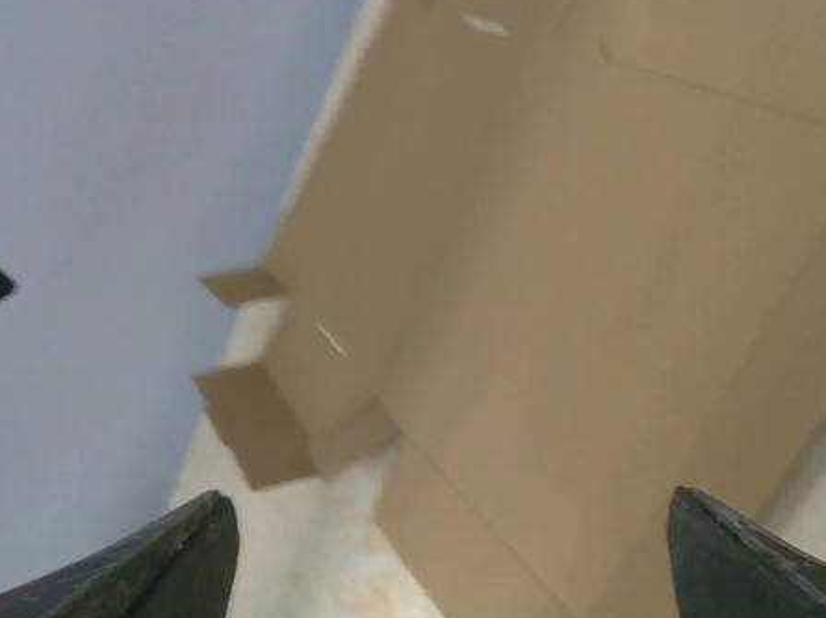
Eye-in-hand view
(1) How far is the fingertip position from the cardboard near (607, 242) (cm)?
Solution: 30.7
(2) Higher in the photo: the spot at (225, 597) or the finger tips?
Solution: the finger tips
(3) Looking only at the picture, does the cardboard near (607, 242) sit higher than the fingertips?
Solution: yes
